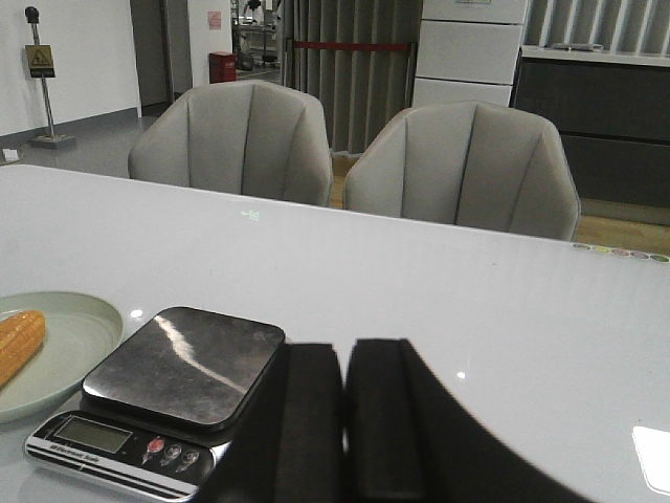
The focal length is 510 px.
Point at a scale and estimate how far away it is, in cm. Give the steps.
Location: (152, 421)
Edge pixels: (95, 483), (249, 321)
Apparent span = sqrt((249 - 95)^2 + (483 - 321)^2) = 224 px
Physical span ≈ 19.4 cm
Distance from the camera = focal length * physical span / apparent span = 510 * 19.4 / 224 = 44.2 cm
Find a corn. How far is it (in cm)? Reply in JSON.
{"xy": [24, 329], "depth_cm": 48.6}
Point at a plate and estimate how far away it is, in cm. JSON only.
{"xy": [85, 327], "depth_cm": 54.7}
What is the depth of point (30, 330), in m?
0.49
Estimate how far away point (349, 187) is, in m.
1.13
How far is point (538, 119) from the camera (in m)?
1.10
